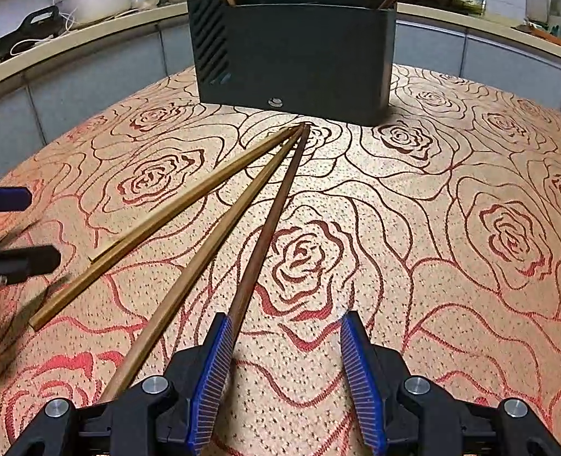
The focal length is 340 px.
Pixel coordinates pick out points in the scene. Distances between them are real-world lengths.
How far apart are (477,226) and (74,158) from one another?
34.7 centimetres

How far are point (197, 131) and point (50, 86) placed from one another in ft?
1.836

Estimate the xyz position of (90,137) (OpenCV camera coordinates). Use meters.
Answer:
(-0.209, -0.101, 0.321)

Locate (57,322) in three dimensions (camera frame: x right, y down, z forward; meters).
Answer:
(-0.116, 0.048, 0.143)

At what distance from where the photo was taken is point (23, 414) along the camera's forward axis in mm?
101

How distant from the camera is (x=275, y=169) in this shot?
9.40 inches

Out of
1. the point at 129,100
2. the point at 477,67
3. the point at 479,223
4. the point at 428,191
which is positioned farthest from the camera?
the point at 477,67

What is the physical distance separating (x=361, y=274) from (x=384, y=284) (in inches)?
0.50

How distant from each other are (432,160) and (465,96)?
0.236 metres

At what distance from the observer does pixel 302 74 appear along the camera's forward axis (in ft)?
0.970

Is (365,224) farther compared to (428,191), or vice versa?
(428,191)

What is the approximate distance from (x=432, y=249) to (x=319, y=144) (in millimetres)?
137

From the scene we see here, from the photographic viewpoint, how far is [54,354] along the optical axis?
0.128m

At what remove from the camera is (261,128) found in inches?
11.79

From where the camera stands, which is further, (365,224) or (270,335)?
(365,224)

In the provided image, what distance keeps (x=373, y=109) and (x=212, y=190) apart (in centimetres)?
16.9

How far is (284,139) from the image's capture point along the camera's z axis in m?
0.278

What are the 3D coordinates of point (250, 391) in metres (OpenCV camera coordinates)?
(-0.012, 0.063, 0.120)

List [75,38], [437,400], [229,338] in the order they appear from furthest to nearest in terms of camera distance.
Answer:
[75,38], [229,338], [437,400]

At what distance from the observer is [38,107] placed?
56.6 cm

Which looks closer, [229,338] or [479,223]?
[229,338]

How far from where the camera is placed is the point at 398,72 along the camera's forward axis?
0.464 m

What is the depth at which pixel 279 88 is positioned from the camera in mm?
316
